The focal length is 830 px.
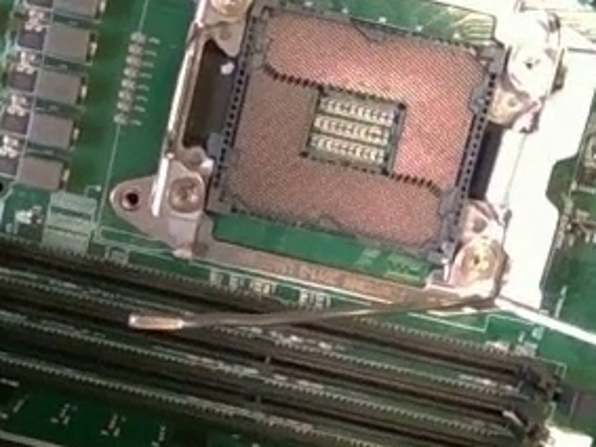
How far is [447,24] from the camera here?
0.20 m

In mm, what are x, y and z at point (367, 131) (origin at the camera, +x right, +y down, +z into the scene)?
(16, -22, 199)

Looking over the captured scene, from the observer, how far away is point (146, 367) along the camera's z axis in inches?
7.89

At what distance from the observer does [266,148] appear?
19.6 cm

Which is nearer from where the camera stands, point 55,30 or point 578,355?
point 55,30

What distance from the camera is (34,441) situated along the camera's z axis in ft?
0.56

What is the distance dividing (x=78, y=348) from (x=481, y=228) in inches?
3.95

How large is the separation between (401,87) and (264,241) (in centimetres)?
4.9

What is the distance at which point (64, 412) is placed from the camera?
188 mm

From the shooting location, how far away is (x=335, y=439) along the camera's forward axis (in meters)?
0.21

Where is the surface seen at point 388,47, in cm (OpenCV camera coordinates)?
(2.1, -4.1, 19.6)

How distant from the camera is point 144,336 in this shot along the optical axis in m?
0.20

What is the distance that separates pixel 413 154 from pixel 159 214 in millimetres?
62

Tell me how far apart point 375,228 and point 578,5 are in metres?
0.07

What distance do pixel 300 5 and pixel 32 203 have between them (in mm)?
80

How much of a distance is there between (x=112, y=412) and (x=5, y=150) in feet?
0.22

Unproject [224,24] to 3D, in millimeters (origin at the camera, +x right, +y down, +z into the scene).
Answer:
(-17, -46, 190)

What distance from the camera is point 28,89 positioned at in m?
0.19

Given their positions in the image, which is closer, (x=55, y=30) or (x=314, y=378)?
(x=55, y=30)

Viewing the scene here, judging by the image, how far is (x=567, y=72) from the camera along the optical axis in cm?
19.2
